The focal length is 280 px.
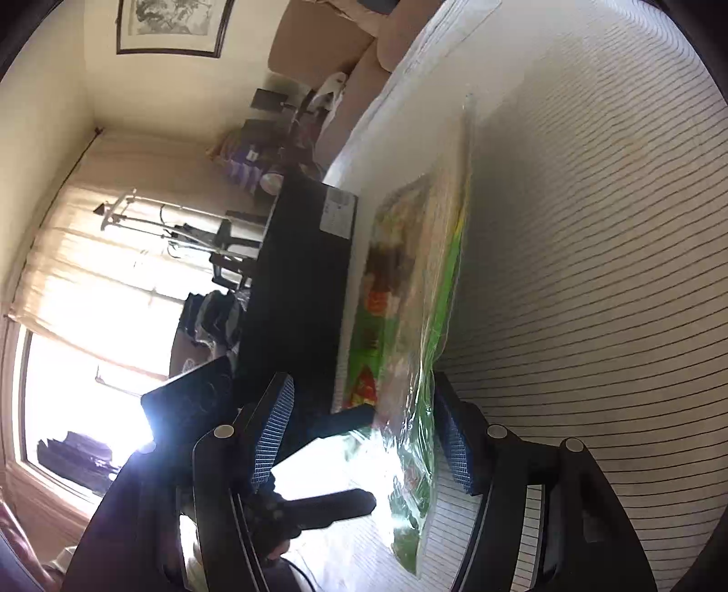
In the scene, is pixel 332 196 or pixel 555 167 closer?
pixel 555 167

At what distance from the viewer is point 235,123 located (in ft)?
5.387

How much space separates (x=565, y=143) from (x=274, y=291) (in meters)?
0.318

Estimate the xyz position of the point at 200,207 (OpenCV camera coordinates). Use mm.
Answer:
(-895, -538, 1355)

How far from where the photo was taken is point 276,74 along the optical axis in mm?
1274

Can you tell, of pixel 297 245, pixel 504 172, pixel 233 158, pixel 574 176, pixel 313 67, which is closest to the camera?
pixel 574 176

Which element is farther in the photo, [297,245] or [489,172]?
[297,245]

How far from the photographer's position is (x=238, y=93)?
55.00 inches

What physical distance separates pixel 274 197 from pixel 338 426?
2.000 metres

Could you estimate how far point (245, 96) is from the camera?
1429 mm

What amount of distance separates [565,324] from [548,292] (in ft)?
0.062

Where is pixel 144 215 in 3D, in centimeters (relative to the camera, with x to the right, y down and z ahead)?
(-129.9, -53.0, 128.0)

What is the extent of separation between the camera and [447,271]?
0.477 feet

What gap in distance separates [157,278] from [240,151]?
105.4 cm

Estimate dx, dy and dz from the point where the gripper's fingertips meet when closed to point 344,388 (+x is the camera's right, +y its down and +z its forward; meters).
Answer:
(-0.015, 0.060, 0.176)

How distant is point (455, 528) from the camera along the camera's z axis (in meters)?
0.119

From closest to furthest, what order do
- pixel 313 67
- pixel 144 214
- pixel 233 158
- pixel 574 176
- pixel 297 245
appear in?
1. pixel 574 176
2. pixel 297 245
3. pixel 313 67
4. pixel 144 214
5. pixel 233 158

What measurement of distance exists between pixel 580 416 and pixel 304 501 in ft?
0.487

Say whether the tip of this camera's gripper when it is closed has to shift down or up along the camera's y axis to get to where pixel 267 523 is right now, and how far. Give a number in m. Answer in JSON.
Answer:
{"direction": "down", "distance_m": 0.089}

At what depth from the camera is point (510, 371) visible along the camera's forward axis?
0.420ft

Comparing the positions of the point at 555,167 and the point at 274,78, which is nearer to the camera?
the point at 555,167

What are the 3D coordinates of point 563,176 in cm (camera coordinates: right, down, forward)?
(11.4, -6.9, 11.2)

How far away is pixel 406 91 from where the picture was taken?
329 mm

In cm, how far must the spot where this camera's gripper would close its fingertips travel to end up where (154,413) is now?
13.2

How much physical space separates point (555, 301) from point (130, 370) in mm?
2044

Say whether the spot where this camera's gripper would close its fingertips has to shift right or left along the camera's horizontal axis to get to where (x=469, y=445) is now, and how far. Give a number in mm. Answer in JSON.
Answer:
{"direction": "right", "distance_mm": 34}

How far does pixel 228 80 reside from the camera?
1.295m
